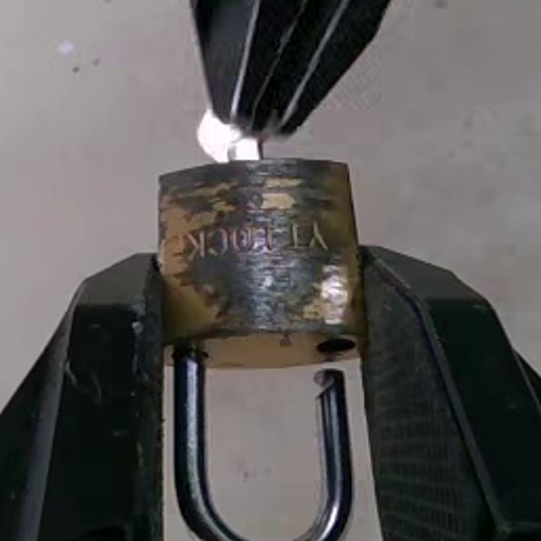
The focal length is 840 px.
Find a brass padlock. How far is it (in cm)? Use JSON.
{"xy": [259, 272], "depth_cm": 8.9}
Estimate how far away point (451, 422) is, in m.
0.065
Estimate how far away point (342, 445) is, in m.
0.098
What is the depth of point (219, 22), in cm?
10.2
